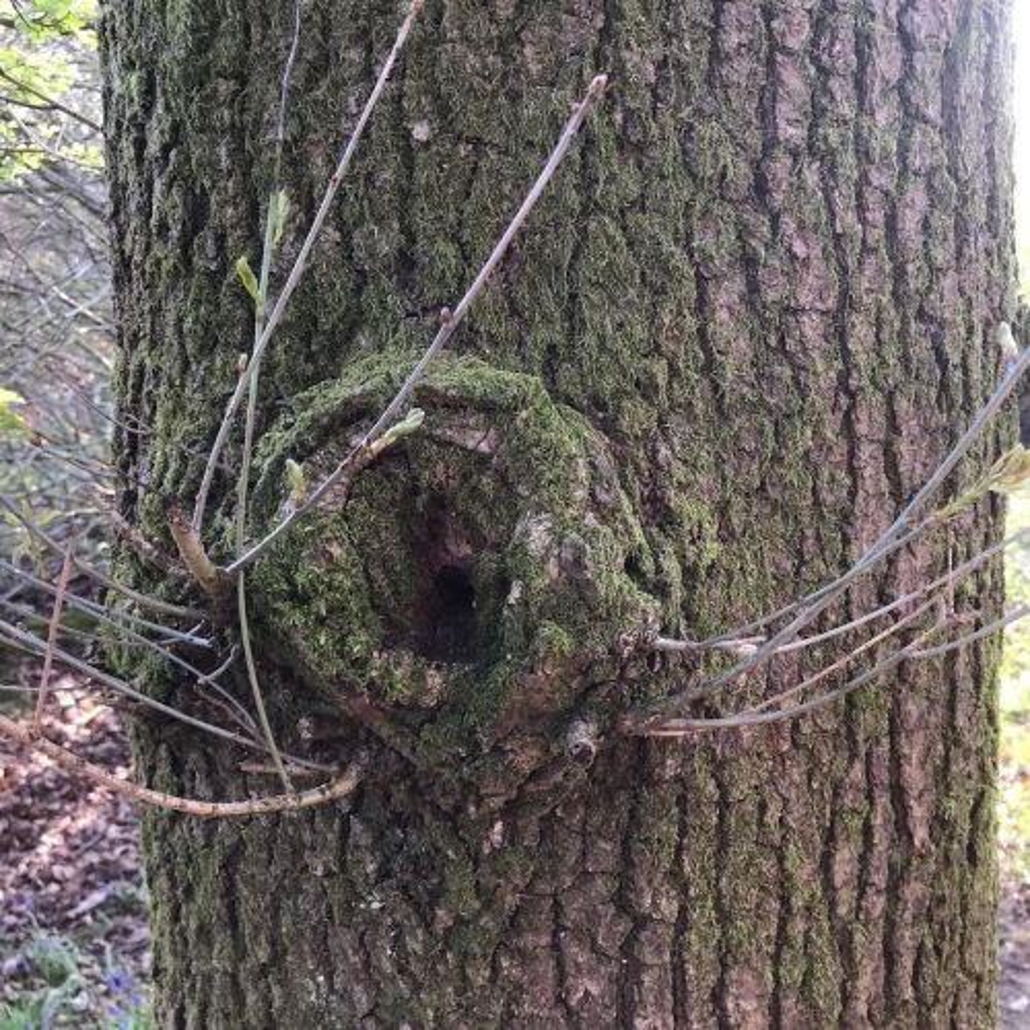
What does the dead stick at x=54, y=633 measure across?
Close to 5 mm.
Please, the length of the dead stick at x=54, y=633?
92 mm end to end.
Using depth, how far is the bare branch at x=445, y=326 from the dead stick at x=54, y=633?
They're about 227 mm apart.
So how far away from us is the bare branch at x=445, y=326 in this picture?
The depth is 630 mm.
